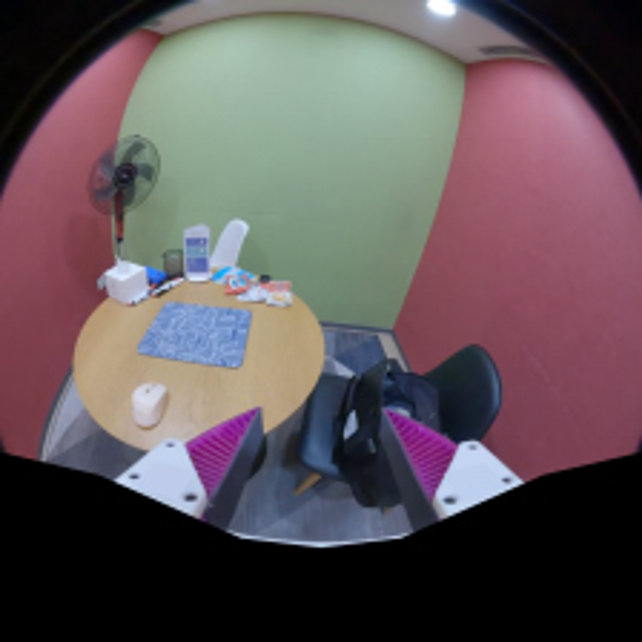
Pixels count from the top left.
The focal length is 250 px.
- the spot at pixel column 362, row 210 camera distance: 1.53 m
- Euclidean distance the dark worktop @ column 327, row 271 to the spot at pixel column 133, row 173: not in this picture
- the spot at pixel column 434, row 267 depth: 1.58 m
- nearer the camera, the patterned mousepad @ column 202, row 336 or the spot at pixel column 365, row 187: the patterned mousepad @ column 202, row 336
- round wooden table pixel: column 116, row 359
